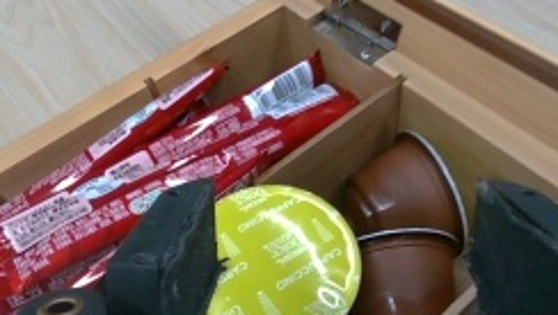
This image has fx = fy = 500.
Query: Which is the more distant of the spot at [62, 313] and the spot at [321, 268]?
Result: the spot at [321, 268]
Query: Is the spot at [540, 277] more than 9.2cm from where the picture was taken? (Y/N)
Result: N
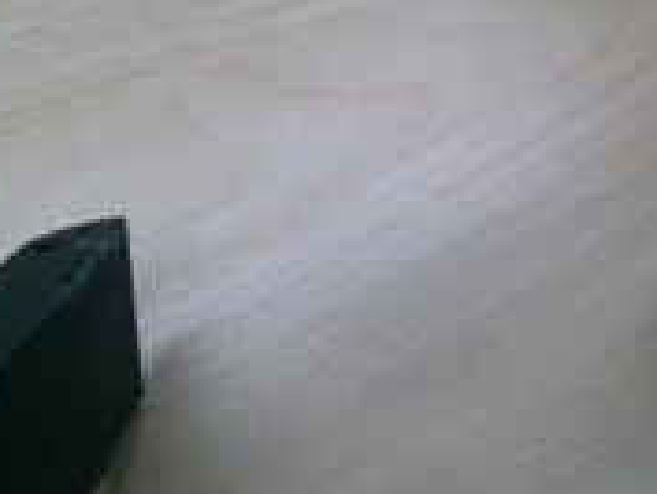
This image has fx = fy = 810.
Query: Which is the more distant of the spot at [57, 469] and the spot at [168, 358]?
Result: the spot at [168, 358]
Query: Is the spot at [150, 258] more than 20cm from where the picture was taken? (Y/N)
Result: N
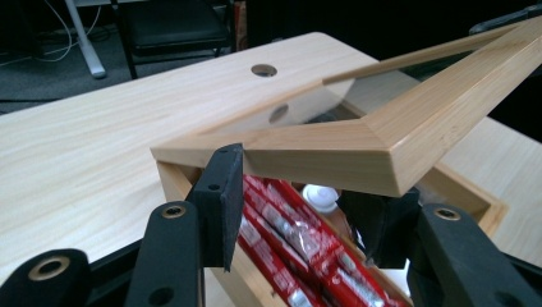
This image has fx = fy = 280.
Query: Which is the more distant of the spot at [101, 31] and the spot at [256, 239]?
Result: the spot at [101, 31]
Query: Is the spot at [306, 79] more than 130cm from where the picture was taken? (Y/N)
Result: N
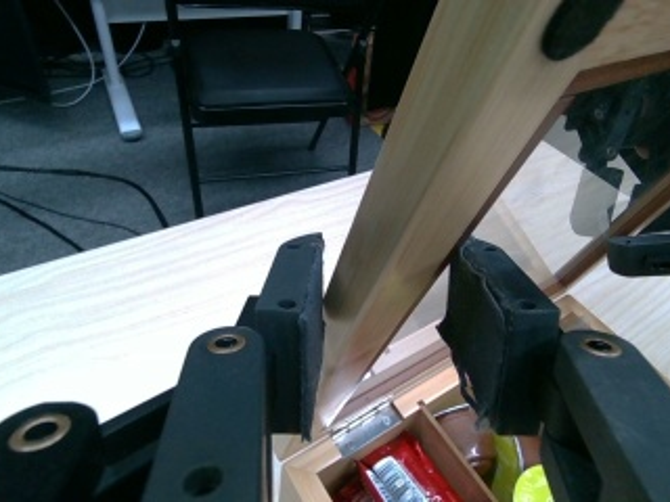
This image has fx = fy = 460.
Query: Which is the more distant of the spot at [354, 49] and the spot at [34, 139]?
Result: the spot at [34, 139]
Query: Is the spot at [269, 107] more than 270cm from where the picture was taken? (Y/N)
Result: N
